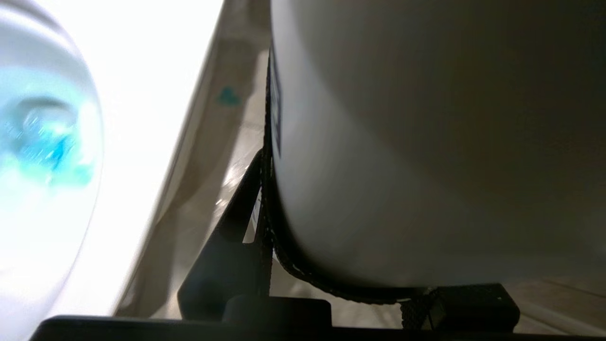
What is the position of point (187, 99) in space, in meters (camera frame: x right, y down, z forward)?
(-0.105, -0.065, 0.276)

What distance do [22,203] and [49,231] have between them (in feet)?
0.17

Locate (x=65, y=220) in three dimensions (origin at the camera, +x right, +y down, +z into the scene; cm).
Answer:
(-29.6, 6.2, 37.6)

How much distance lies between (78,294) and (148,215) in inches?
3.22

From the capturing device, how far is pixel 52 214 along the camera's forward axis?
14.90 inches

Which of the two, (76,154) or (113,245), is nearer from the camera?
(113,245)

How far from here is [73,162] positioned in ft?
1.28

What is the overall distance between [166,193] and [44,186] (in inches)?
9.45

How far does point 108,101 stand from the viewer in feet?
0.86

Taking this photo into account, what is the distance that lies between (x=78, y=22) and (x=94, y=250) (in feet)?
0.63

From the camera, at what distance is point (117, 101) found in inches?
10.37

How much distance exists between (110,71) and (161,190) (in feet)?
0.36

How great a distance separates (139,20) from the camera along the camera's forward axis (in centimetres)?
26.7

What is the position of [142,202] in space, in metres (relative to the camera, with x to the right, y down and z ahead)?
(-0.140, 0.027, 0.264)

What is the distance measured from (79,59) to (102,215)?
13.6cm

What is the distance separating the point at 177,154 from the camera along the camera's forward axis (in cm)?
27.2

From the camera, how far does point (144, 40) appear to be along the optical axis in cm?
26.8

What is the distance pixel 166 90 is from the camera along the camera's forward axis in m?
0.27

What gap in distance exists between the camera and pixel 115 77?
0.864ft

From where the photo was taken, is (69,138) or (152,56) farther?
(69,138)

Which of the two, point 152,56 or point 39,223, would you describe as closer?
point 152,56
